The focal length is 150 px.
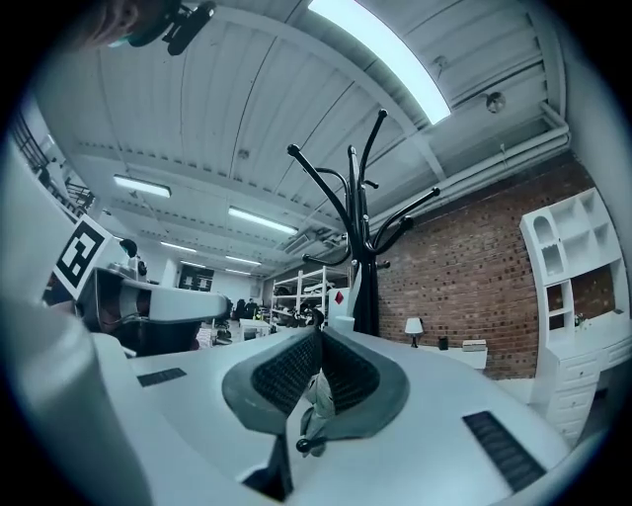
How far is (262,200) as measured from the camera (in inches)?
84.37

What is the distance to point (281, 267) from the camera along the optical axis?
15.975 feet

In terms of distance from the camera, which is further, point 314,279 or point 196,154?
point 314,279

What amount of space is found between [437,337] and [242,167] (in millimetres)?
3328

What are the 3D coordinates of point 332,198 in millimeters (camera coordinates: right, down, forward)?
(24, -107, 276)

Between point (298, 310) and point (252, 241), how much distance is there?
7.020ft

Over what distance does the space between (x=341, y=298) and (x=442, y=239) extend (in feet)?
5.303

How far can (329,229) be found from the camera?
3205mm

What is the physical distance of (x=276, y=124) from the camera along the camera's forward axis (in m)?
1.214

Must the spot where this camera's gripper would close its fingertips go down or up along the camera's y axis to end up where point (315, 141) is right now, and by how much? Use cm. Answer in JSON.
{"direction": "up", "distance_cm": 129.1}

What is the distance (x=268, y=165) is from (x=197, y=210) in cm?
209.9

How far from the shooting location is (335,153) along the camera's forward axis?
1.556 meters

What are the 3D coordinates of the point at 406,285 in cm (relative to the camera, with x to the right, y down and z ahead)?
(123.0, 44.6, 192.9)

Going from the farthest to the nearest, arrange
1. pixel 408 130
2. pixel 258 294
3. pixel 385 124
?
pixel 258 294
pixel 385 124
pixel 408 130

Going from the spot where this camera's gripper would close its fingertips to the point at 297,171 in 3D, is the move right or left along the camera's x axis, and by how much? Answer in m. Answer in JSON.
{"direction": "left", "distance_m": 0.291}

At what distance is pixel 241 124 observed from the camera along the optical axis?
1170 mm

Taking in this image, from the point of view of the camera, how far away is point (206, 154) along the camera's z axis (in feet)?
4.797

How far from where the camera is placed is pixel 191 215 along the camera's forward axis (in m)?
2.765

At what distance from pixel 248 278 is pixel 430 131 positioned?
5.951 meters

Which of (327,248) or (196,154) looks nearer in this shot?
(196,154)

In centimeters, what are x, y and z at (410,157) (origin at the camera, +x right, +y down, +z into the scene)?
(109.3, -116.6, 145.9)

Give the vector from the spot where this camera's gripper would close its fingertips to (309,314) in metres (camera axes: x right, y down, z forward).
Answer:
(-0.196, 1.139, 2.681)

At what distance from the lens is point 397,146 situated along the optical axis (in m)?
1.337

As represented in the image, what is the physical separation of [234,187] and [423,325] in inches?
127.15

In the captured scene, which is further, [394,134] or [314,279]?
[314,279]

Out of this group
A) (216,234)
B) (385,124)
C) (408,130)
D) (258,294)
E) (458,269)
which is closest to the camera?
(408,130)

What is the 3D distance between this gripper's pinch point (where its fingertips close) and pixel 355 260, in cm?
20.1
